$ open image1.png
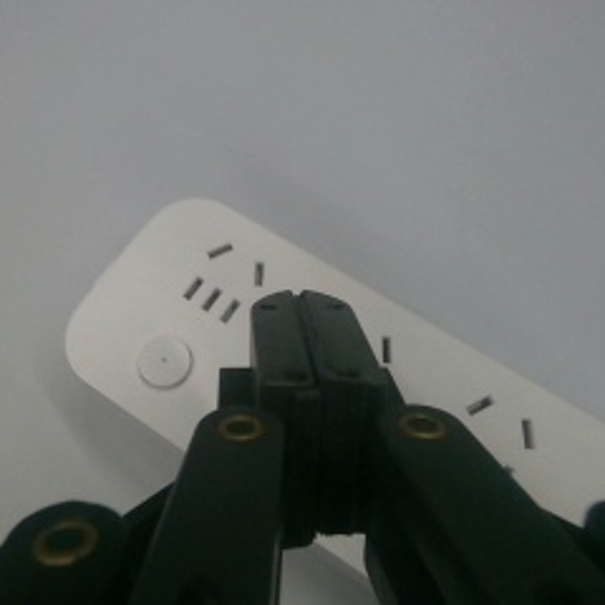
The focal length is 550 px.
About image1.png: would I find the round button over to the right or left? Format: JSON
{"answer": "left"}
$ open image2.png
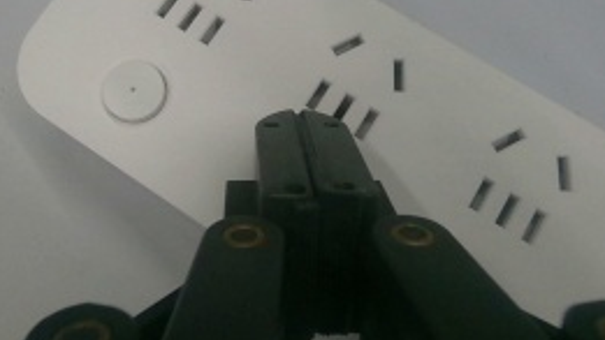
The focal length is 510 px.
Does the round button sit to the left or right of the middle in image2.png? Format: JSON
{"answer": "left"}
